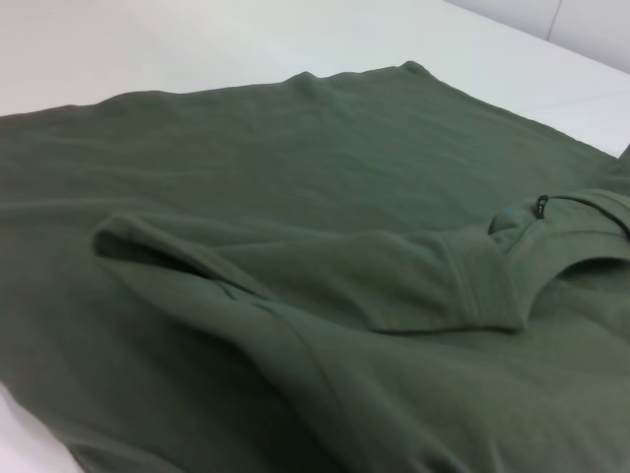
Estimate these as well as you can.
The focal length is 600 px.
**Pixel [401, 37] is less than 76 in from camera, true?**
yep

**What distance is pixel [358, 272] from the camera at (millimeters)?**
323 mm

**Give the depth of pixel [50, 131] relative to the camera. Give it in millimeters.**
419 mm

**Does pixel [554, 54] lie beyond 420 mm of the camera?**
yep

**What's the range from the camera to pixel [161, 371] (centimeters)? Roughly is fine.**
25 cm

